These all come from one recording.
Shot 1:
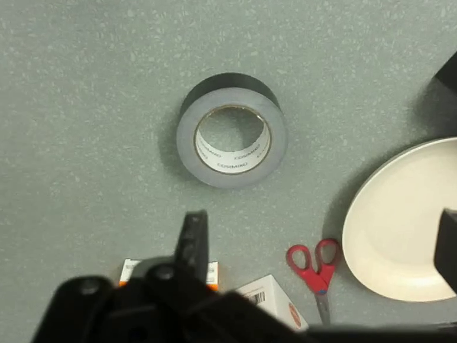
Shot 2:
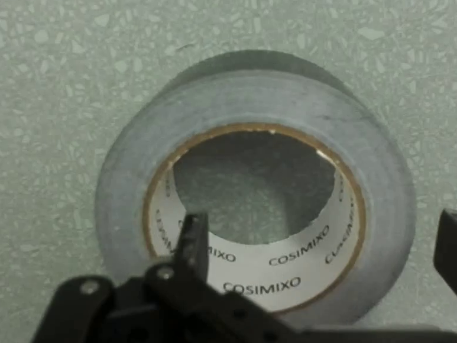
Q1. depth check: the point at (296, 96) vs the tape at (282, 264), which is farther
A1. The tape at (282, 264).

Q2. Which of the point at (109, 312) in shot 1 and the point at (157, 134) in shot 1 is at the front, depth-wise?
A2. The point at (109, 312) in shot 1.

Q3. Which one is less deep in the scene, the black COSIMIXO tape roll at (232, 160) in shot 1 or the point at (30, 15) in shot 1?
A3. The point at (30, 15) in shot 1.

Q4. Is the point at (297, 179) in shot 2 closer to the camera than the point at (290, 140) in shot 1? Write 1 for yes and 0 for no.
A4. 1

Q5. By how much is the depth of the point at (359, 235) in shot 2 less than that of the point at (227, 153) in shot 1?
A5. 0.373 metres.

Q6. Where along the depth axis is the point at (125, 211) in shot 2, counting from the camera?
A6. 0.162 metres.

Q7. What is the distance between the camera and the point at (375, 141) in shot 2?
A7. 0.130 metres.

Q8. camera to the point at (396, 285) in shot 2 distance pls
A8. 0.232 metres.

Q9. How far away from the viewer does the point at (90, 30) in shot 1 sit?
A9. 0.449 metres.

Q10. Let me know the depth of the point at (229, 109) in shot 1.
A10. 0.500 metres.

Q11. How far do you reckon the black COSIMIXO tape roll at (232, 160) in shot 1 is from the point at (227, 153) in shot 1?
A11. 0.018 metres.

